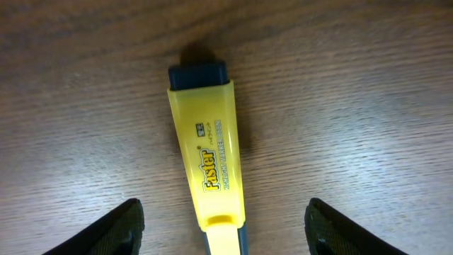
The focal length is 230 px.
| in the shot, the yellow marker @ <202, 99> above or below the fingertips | above |
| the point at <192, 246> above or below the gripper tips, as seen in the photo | below |
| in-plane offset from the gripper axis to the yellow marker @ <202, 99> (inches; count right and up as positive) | (-0.3, 1.7) |
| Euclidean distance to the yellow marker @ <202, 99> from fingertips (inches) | 1.8 |
